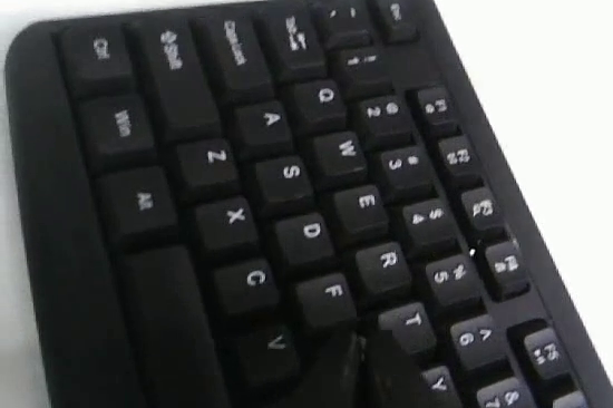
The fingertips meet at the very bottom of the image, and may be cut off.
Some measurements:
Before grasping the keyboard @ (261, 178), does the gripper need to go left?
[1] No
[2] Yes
[2] Yes
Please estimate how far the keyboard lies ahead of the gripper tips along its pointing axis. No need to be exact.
2 inches
